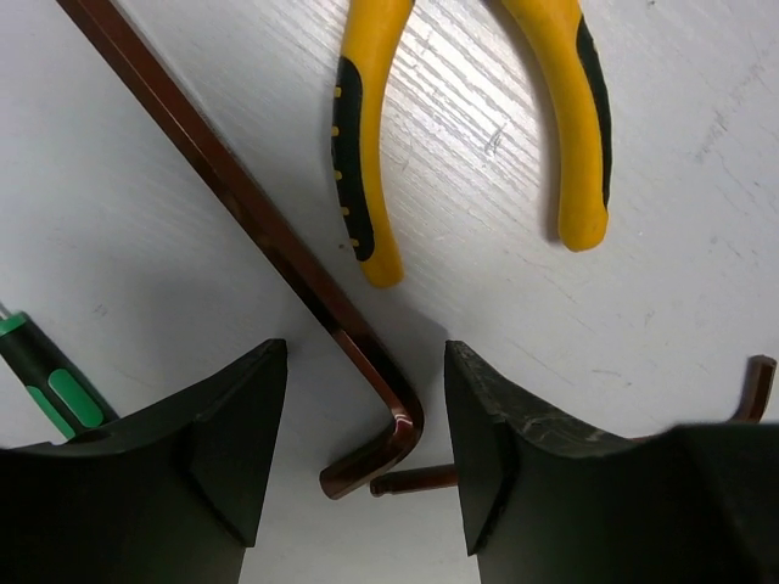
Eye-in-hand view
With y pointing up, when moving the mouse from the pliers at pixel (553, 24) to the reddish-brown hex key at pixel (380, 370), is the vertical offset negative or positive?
negative
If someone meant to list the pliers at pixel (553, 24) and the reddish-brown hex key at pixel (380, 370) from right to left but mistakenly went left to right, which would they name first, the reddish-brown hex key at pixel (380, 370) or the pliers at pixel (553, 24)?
the reddish-brown hex key
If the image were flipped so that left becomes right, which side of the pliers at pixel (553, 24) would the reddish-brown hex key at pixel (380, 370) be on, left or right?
right
